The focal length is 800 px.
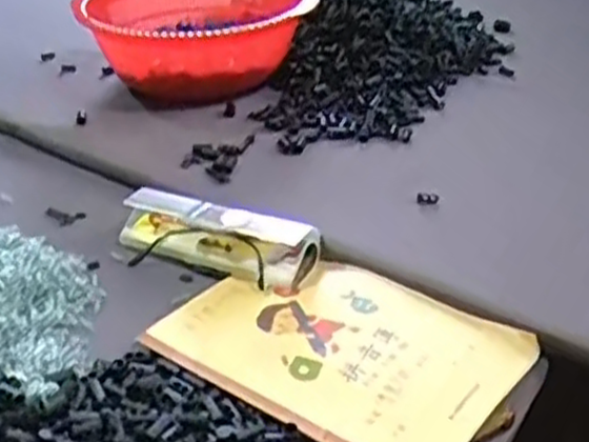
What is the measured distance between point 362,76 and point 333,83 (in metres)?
0.029

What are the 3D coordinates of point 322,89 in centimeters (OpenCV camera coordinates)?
(2.7, -12.9, 79.3)

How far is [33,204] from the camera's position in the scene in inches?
27.07

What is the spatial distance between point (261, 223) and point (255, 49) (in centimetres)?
26.4

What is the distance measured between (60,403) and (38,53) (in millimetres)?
618

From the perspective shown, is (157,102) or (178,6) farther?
(178,6)

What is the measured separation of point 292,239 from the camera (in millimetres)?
580

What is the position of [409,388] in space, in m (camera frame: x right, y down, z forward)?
(0.067, 0.097, 0.470)

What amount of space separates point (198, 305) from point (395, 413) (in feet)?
0.521

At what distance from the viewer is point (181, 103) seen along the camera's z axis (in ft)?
2.659

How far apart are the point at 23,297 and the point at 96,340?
0.215ft

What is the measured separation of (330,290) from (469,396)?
0.411 feet

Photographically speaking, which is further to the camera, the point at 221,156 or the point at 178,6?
the point at 178,6

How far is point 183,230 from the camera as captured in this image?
0.608m

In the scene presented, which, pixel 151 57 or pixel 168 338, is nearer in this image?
pixel 168 338

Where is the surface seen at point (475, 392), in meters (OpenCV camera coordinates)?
(0.105, 0.099, 0.472)

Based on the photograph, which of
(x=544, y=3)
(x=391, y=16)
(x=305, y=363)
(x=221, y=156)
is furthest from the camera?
(x=544, y=3)

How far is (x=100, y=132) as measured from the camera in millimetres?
763

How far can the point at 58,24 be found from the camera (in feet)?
3.417

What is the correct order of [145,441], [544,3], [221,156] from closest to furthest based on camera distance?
[145,441] → [221,156] → [544,3]

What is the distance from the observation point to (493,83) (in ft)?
2.845

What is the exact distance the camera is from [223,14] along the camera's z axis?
3.052ft

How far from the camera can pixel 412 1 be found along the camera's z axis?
2.970ft
